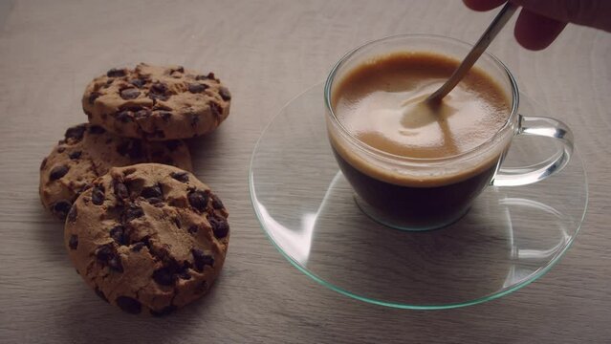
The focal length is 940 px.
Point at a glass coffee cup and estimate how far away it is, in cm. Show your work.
Position in the image: (443, 174)
Edge pixels: (330, 141), (571, 151)
Size in the image = sqrt((571 - 330)^2 + (151 - 141)^2) = 241 px
Real size: about 9.7 cm
Distance = focal length * real size / size in the image = 940 * 9.7 / 241 = 37.8 cm
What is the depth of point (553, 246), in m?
0.38
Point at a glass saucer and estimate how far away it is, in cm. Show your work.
Position in the image: (407, 256)
Edge pixels: (252, 196), (568, 247)
Size in the image = sqrt((568 - 252)^2 + (247 - 196)^2) = 320 px
Real size: about 13.3 cm
Distance = focal length * real size / size in the image = 940 * 13.3 / 320 = 39.1 cm
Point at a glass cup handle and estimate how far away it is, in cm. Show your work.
Position in the image: (543, 165)
Edge pixels: (511, 185), (563, 123)
Size in the image = sqrt((563 - 511)^2 + (185 - 123)^2) = 81 px
Real size: about 3.4 cm
Distance = focal length * real size / size in the image = 940 * 3.4 / 81 = 39.5 cm
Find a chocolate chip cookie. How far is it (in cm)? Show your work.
Position in the image: (148, 238)
Edge pixels: (66, 230), (227, 244)
Size in the image = sqrt((227 - 66)^2 + (244 - 230)^2) = 162 px
Real size: about 6.4 cm
Distance = focal length * real size / size in the image = 940 * 6.4 / 162 = 37.1 cm
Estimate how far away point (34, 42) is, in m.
0.50
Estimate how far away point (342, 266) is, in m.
0.38
